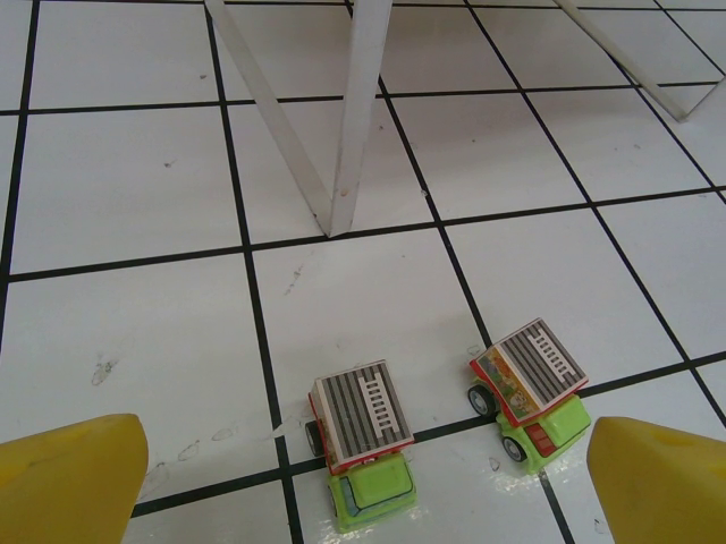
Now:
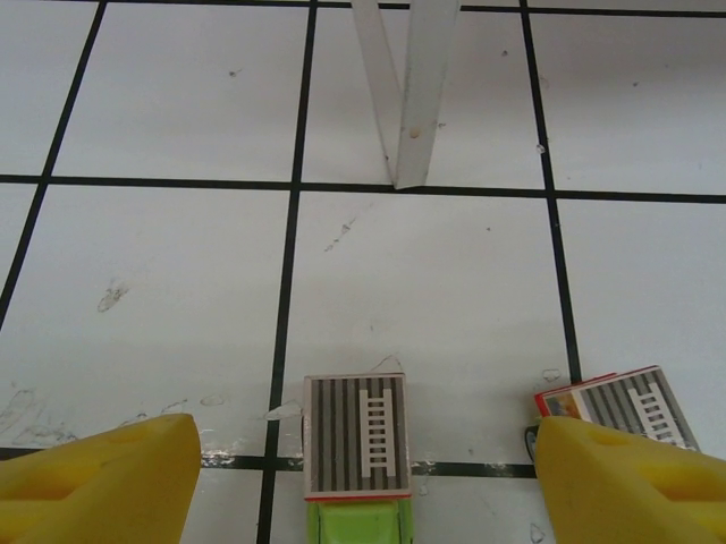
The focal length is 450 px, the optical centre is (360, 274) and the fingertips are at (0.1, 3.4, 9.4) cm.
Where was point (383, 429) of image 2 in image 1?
[382, 401]
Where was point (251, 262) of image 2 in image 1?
[225, 315]
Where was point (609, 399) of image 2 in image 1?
[518, 345]
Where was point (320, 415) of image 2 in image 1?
[335, 403]
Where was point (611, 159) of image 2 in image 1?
[472, 193]
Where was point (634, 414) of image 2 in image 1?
[535, 350]
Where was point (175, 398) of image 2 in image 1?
[188, 442]
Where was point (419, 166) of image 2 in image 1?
[346, 217]
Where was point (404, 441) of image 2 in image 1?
[399, 406]
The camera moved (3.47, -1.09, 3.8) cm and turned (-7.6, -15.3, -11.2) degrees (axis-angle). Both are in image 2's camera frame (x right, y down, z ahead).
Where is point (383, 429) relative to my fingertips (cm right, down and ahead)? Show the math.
Match in image 1: (382, 401)
Lens distortion: small
Corrected for the turn = (382, 401) rotated by (7.6, 15.3, 11.2) degrees = (484, 356)
Parallax in x = 484 − 383 = 101 px
Pixels from centre = 484 − 360 = 124 px
Depth = (focal length × move right − pixels from centre × move ahead) / parallax = (450 × 3.47 − 124 × 3.8) / 101 = (1561.5 − 471.2) / 101 = 1090.3 / 101 = 10.8 cm
Right of the camera = (x − centre x) × depth / focal length = (383 − 360) × 10.8 / 450 = 0.6 cm
Down from the camera = (y − centre y) × depth / focal length = (429 − 274) × 10.8 / 450 = 3.7 cm
Offset = (right, down, depth) − fingertips = (0.6, 3.7, 10.8) − (0.1, 3.4, 9.4) = (0.5, 0.3, 1.4) cm
If I closed now, would that point be between the fingertips? maybe
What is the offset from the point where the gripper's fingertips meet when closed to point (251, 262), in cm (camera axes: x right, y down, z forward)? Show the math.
Match in image 1: (225, 315)
Lens distortion: small
Corrected for the turn = (225, 315) rotated by (7.6, 15.3, 11.2) degrees = (349, 240)
Parallax in x = 349 − 251 = 98 px
Pixels from centre = 349 − 360 = -11 px
Depth = (focal length × move right − pixels from centre × move ahead) / parallax = (450 × 3.47 − (-11) × 3.8) / 98 = (1561.5 − (-41.8)) / 98 = 1603.3 / 98 = 16.4 cm
Right of the camera = (x − centre x) × depth / focal length = (251 − 360) × 16.4 / 450 = -4.0 cm
Down from the camera = (y − centre y) × depth / focal length = (262 − 274) × 16.4 / 450 = -0.4 cm
Offset = (right, down, depth) − fingertips = (-4.0, -0.4, 16.4) − (0.1, 3.4, 9.4) = (-4.1, -3.8, 7.0) cm
If I closed now, would that point be between the fingertips? no
